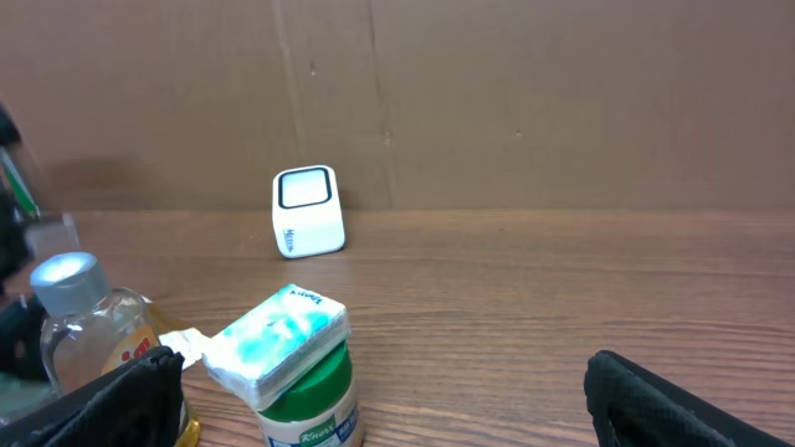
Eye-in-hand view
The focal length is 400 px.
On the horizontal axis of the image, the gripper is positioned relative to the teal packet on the right.
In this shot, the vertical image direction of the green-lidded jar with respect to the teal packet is down.
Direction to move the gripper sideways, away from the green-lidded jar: right.
